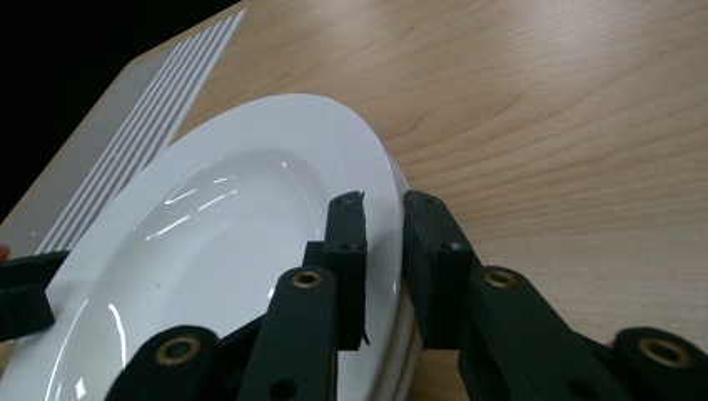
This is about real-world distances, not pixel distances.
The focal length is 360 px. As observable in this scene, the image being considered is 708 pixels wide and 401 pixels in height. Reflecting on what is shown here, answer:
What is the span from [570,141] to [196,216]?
194mm

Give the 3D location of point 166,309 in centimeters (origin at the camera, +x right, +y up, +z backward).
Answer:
(-10.0, -5.9, -19.3)

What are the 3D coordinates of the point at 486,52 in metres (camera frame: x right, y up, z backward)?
(0.080, 0.088, -0.216)

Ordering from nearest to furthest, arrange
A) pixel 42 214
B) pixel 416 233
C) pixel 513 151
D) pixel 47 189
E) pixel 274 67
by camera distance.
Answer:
pixel 416 233 → pixel 513 151 → pixel 274 67 → pixel 42 214 → pixel 47 189

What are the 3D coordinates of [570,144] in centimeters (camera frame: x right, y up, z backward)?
(9.5, 2.4, -15.9)

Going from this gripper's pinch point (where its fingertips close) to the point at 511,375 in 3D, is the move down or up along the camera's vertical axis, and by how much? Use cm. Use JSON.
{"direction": "down", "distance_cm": 1.8}

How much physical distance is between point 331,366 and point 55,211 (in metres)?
0.505

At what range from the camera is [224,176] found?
0.647 ft

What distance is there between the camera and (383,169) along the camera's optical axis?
11.2 cm

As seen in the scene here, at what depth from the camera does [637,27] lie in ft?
0.574

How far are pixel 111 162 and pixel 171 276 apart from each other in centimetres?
29.7

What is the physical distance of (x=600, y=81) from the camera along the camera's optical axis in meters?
0.169

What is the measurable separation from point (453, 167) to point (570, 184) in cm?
5.2

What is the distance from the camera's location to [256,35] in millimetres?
419

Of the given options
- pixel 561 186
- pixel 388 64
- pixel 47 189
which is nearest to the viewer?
pixel 561 186

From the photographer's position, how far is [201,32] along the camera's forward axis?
1.775 feet

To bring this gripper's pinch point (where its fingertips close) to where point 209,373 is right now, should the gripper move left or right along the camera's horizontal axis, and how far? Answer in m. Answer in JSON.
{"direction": "left", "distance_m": 0.029}

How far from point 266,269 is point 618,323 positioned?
0.458ft

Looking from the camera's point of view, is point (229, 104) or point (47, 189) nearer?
point (229, 104)

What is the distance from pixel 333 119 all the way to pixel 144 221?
130mm

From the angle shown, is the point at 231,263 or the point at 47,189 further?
the point at 47,189

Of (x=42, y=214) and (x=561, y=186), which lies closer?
(x=561, y=186)

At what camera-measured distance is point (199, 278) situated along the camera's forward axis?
0.192 meters

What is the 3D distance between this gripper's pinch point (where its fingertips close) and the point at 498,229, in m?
0.067

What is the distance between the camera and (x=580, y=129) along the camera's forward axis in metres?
0.160

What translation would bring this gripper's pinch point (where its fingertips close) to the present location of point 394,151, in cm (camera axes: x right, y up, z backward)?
(1.5, 3.5, -9.6)

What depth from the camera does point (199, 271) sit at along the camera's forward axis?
19.4 cm
